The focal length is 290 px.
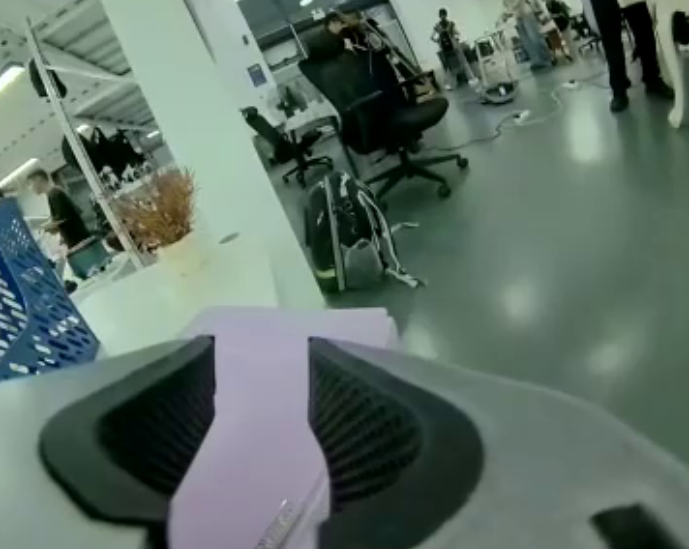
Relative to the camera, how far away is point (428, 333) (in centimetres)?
89.3

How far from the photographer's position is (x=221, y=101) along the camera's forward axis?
0.710 m

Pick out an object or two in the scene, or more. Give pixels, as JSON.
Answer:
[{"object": "file holder", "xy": [20, 292]}, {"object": "folder", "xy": [250, 486]}]

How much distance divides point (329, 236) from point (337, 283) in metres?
0.184

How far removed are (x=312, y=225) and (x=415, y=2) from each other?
686.7 centimetres

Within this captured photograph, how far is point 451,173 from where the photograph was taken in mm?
1792

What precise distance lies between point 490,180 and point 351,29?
1.332 metres

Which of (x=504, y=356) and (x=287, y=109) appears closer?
(x=504, y=356)

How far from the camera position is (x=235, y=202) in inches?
33.70

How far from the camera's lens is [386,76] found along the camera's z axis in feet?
5.349

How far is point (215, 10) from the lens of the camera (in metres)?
3.790

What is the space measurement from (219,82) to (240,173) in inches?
11.71

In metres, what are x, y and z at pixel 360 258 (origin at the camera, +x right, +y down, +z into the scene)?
(0.058, -0.057, 1.058)

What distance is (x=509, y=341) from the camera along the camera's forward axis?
30.75 inches

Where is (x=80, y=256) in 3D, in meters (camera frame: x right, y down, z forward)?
(-1.574, -0.017, 1.318)

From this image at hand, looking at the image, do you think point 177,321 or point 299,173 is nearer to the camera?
point 177,321

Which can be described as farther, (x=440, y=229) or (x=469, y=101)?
(x=469, y=101)

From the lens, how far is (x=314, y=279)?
108.0cm
